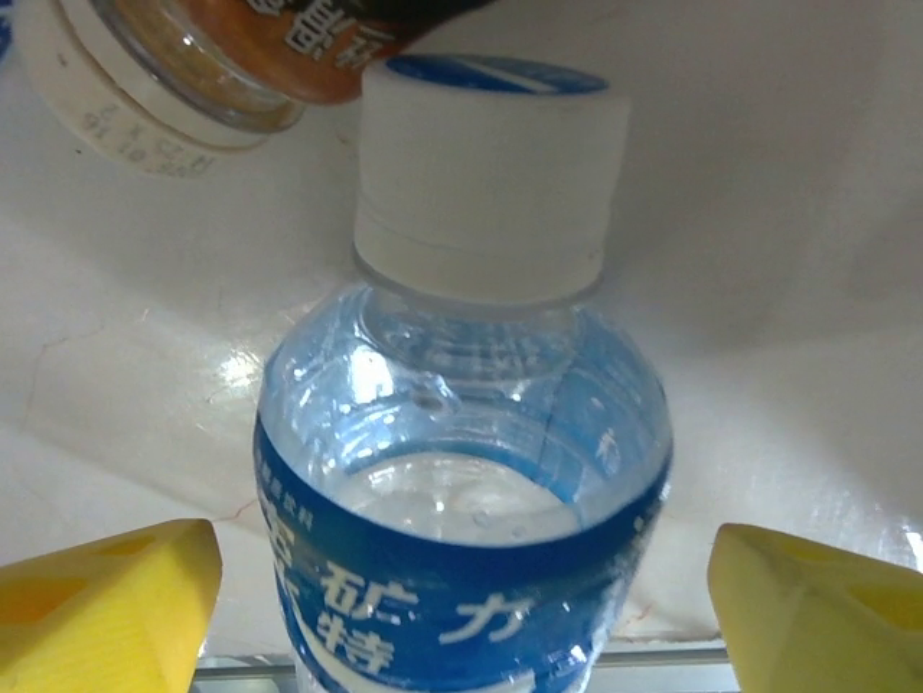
Question: Is the brown-labelled bottle at pixel (218, 49) to your left, gripper-wise? Return a boolean.
Answer: true

Question: Depth of the brown-labelled bottle at pixel (218, 49) from the viewer? Use a full sentence.
Answer: The scene depth at the brown-labelled bottle at pixel (218, 49) is 2.3 inches.

